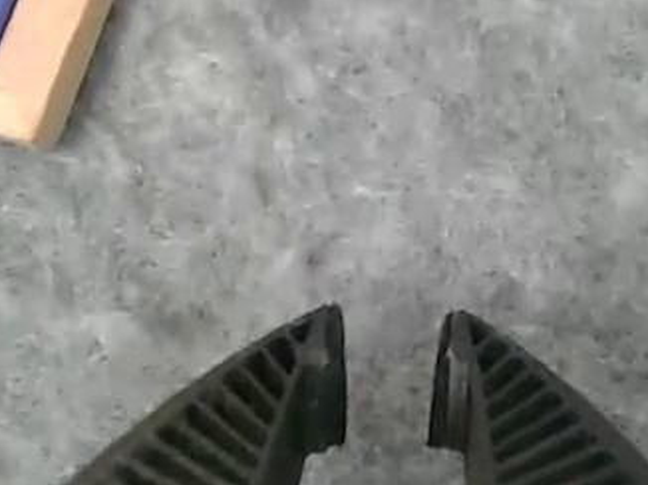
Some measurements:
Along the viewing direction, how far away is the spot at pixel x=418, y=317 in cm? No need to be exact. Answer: Approx. 14cm.
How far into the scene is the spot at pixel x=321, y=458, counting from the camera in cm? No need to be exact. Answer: Approx. 14cm.
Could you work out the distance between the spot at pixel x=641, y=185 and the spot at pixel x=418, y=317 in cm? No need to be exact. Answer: Approx. 4cm.
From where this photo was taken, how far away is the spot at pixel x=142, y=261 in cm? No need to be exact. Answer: Approx. 14cm.
